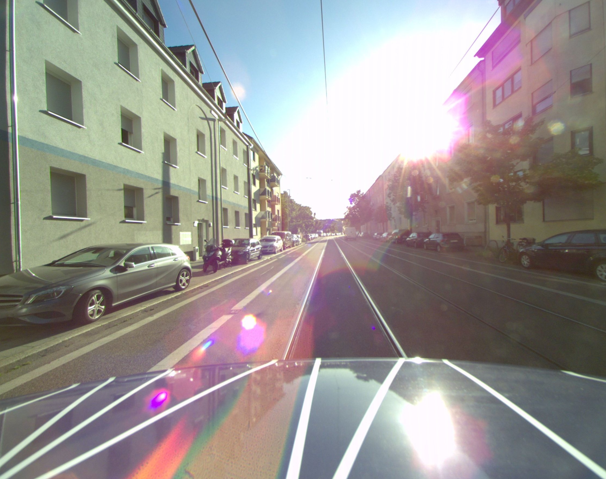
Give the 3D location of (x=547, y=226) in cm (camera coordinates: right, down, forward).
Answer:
(1314, -67, 1235)

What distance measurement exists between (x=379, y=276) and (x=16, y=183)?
10.9 metres

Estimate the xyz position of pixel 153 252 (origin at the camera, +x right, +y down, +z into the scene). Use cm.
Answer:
(-395, 33, 686)

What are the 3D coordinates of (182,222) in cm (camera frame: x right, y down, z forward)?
(-655, -95, 1398)

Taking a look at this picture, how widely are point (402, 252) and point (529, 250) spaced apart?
30.4 ft

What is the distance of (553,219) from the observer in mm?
12059

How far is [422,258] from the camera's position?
14033 mm

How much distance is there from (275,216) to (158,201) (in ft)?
76.8

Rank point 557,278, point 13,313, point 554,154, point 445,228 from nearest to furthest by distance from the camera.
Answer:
point 13,313
point 557,278
point 554,154
point 445,228

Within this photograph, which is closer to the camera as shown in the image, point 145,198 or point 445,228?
point 145,198

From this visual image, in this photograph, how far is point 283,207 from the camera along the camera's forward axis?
4799 cm

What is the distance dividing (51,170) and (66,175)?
1.60 ft

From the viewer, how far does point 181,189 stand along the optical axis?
45.9ft

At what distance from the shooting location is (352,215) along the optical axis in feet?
236

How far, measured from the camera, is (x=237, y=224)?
22.6m

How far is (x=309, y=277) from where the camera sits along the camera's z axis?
377 inches

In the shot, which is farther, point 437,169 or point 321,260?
point 437,169

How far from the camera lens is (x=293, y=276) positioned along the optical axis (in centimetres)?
984

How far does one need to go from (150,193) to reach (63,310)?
841 cm

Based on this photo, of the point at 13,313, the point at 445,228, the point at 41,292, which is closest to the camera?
the point at 13,313

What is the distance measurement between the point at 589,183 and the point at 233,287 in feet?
46.4

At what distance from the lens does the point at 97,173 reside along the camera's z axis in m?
9.19

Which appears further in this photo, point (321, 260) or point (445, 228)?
point (445, 228)
